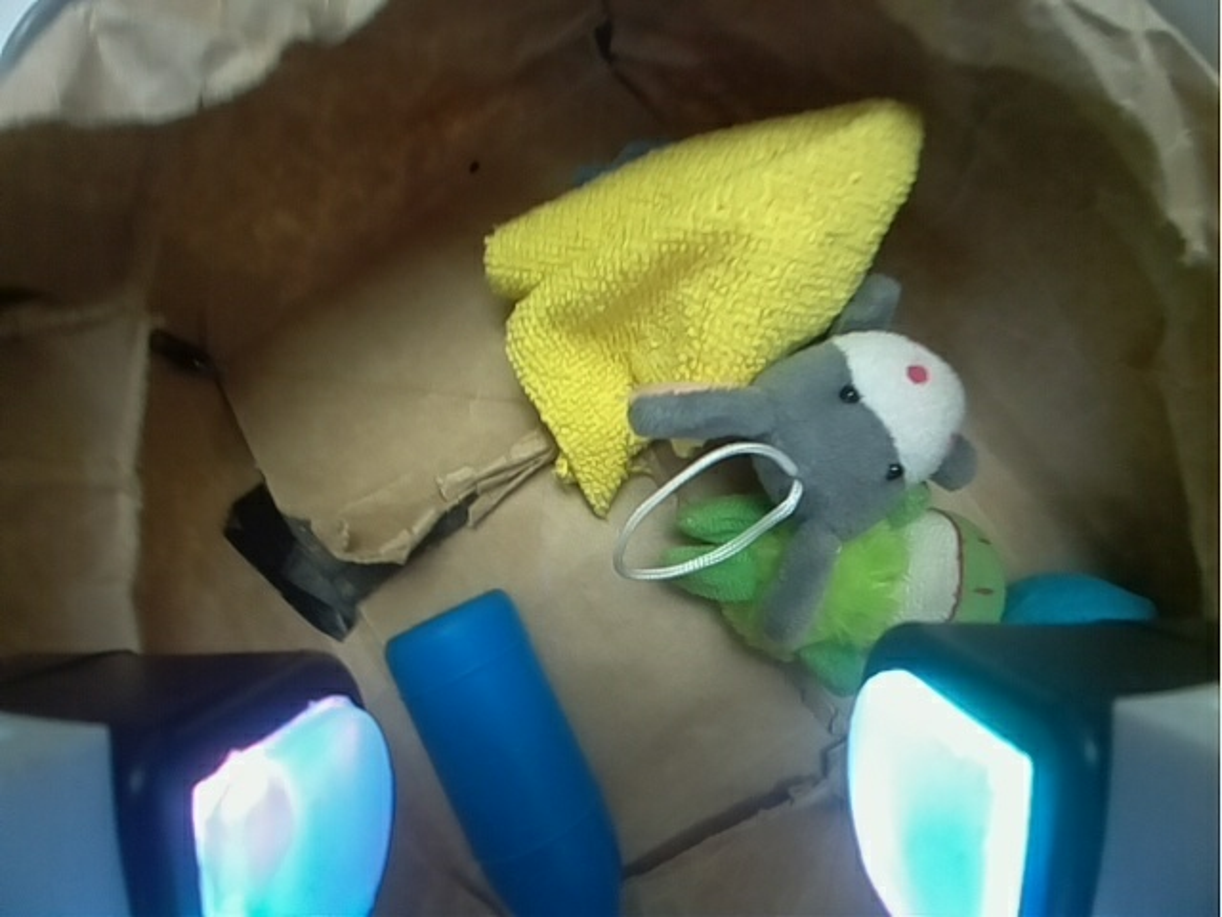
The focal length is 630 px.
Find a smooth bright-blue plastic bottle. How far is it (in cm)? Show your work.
Location: (506, 765)
Edge pixels: (449, 802), (577, 742)
Apparent size = √((577 − 449)² + (802 − 742)²) = 141 px
Real size ≈ 3.2 cm
Depth = focal length × real size ÷ apparent size = 630 × 3.2 ÷ 141 = 14.3 cm
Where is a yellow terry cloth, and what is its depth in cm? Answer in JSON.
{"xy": [726, 266], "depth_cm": 11.6}
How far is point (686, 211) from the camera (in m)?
0.114
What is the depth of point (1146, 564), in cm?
14.1
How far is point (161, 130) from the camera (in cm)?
12.3
